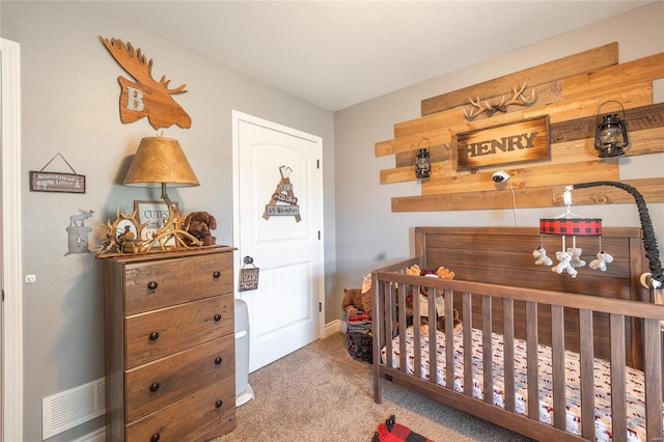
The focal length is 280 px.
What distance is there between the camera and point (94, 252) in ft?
4.94

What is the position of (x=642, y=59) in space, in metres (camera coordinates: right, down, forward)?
(1.74, -0.90, 1.58)

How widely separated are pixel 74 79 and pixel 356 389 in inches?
98.8

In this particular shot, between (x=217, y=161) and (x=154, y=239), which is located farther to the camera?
(x=217, y=161)

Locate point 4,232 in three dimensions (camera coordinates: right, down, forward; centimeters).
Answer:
(-148, 5, 128)

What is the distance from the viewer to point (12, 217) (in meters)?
1.30

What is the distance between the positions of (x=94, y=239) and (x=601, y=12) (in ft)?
10.2

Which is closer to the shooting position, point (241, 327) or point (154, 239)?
point (154, 239)

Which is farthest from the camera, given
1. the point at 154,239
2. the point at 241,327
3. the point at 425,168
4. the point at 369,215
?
the point at 369,215

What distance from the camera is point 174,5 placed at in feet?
5.01

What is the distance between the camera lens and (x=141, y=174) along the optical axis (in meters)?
1.40

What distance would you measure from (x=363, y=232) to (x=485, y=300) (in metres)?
1.50

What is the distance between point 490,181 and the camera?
2.08 m

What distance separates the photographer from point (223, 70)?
2.11 metres

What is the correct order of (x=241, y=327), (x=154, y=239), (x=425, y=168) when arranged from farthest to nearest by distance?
(x=425, y=168), (x=241, y=327), (x=154, y=239)

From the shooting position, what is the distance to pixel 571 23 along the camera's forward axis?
1708 millimetres

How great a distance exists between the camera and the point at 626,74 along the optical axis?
162cm

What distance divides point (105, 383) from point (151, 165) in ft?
3.94

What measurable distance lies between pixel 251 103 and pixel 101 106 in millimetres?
1018

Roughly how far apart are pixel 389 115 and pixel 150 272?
225cm

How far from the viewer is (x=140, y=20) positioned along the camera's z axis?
1631 mm

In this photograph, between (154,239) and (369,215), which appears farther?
(369,215)

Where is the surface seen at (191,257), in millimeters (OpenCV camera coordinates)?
(-736, 193, 1478)
